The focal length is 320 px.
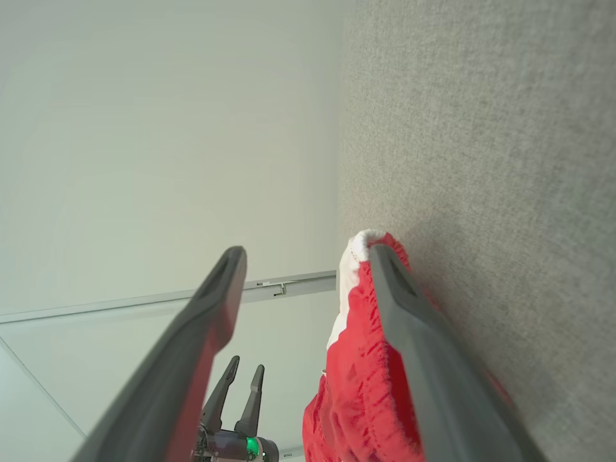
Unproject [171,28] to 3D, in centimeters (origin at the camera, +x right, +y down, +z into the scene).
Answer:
(-22.1, -33.0, 49.9)

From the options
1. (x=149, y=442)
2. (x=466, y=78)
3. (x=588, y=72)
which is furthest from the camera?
(x=466, y=78)

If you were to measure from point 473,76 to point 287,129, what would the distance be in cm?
54.0

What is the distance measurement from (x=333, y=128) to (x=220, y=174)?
0.25 metres

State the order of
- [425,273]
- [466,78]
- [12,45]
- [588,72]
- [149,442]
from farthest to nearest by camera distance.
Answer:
1. [12,45]
2. [425,273]
3. [466,78]
4. [588,72]
5. [149,442]

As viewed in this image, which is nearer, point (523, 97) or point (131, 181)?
point (523, 97)

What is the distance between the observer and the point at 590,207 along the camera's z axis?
0.09m

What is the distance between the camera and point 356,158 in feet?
0.86

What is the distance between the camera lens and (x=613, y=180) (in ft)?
0.27

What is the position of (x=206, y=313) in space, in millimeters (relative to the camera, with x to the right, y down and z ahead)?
(-26, 21, 81)

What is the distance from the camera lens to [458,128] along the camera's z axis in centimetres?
13.2

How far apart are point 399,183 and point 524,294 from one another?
0.09 m

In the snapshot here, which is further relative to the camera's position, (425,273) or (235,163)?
(235,163)

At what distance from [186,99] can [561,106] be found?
1.926 feet

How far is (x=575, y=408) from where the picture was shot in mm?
103

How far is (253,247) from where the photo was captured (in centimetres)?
74.2

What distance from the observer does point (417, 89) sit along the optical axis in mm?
156

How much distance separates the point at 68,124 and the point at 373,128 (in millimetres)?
574

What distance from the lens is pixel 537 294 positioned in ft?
0.36

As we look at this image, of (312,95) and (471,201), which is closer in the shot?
(471,201)

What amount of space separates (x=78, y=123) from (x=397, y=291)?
2.144ft

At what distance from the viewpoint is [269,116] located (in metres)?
0.61

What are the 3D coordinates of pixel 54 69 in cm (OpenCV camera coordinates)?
(-41.3, -26.3, 48.6)
